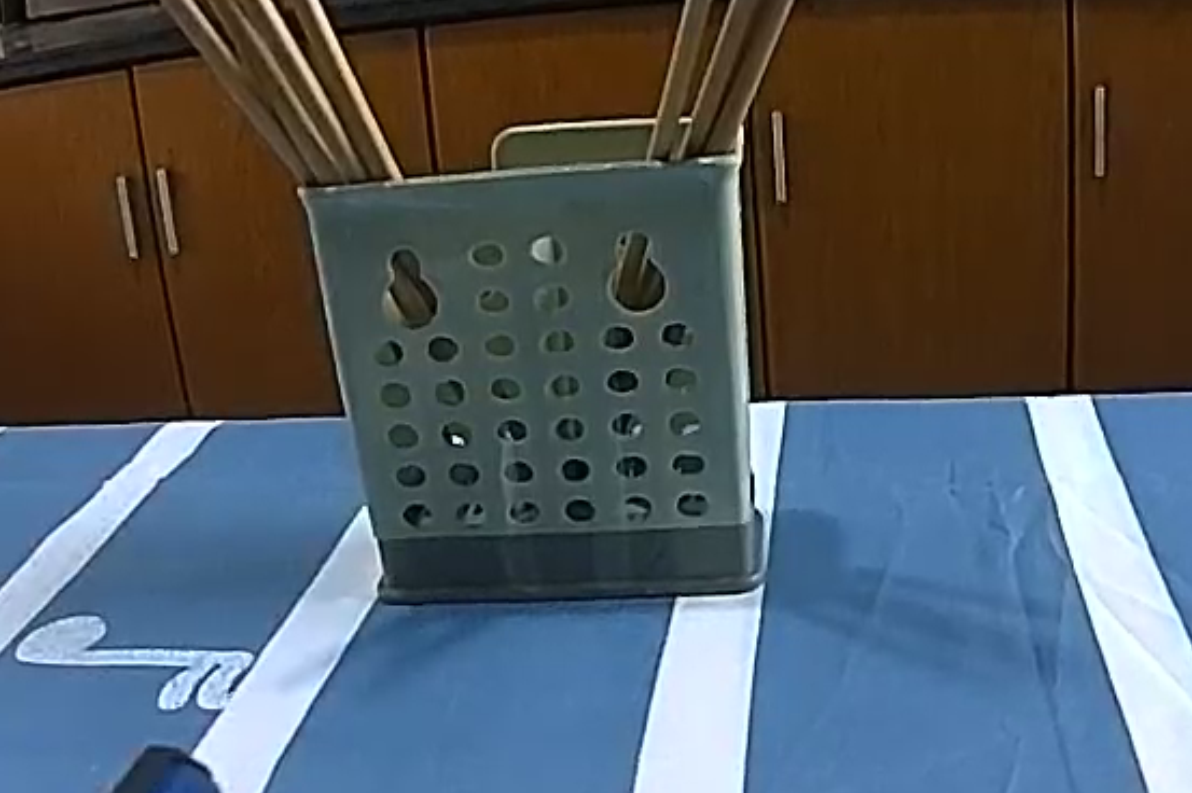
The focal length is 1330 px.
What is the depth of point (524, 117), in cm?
149.7
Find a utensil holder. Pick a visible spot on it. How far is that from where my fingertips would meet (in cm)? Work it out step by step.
Where the fingertips would meet: at (790, 759), depth ≈ 12.9 cm
Utensil holder: at (539, 326), depth ≈ 39.1 cm
Ahead = object depth - fingertip depth = 39.1 - 12.9 = 26.2 cm
Right of the fingertips ≈ -7.2 cm
Down from the fingertips ≈ -5.7 cm
Total distance = sqrt(ahead^2 + right^2 + down^2) = sqrt(26.2^2 + (-7.2)^2 + (-5.7)^2) = 27.8 cm
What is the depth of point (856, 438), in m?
0.54
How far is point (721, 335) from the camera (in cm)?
39.5
